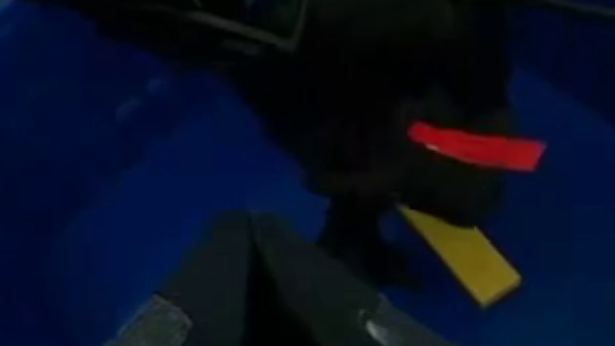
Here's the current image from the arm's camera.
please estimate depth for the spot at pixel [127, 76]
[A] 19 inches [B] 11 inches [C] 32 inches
[A] 19 inches
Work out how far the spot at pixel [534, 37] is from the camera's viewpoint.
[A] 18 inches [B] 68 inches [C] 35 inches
[A] 18 inches
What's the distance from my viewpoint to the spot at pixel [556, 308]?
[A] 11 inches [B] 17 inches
[B] 17 inches
